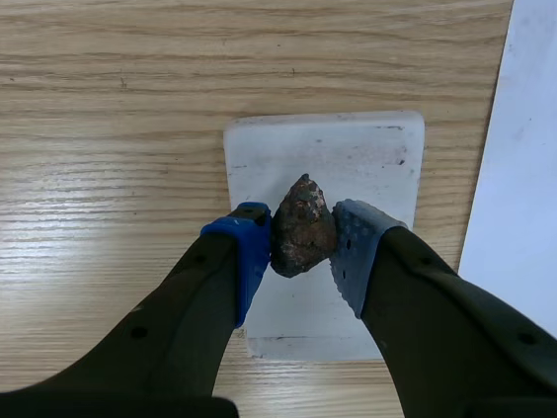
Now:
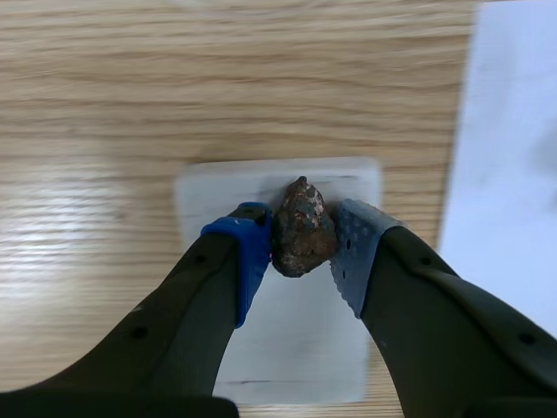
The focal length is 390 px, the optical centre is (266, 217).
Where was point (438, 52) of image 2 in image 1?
[483, 5]
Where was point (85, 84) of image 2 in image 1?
[138, 38]
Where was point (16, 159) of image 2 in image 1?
[66, 115]
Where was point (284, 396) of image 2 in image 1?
[319, 352]
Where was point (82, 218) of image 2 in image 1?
[127, 175]
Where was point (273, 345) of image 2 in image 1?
[311, 299]
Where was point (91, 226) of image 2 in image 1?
[135, 183]
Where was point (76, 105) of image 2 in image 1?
[128, 59]
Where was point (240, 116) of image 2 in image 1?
[287, 70]
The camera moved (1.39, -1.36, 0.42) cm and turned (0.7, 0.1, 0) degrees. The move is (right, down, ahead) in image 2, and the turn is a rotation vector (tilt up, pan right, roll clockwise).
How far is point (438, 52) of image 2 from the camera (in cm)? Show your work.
In image 1: (483, 5)
Lens distortion: small
Without the rotation = (483, 5) rotated by (-0.7, -0.1, 0) degrees = (481, 11)
Disparity in x = 481 − 438 = 43 px
Pixels from centre = 481 − 266 = 215 px
Depth = (focal length × move right − pixels from centre × move ahead) ÷ disparity = (390 × 1.39 − 215 × 0.42) ÷ 43 = (542.1 − 90.3) ÷ 43 = 451.8 ÷ 43 = 10.5 cm
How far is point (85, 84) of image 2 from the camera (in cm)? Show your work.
In image 1: (138, 38)
Lens distortion: small
Without the rotation = (138, 38) rotated by (-0.7, -0.1, 0) degrees = (138, 44)
Disparity in x = 138 − 85 = 53 px
Pixels from centre = 138 − 266 = -128 px
Depth = (focal length × move right − pixels from centre × move ahead) ÷ disparity = (390 × 1.39 − (-128) × 0.42) ÷ 53 = (542.1 − (-53.76)) ÷ 53 = 595.86 ÷ 53 = 11.2 cm
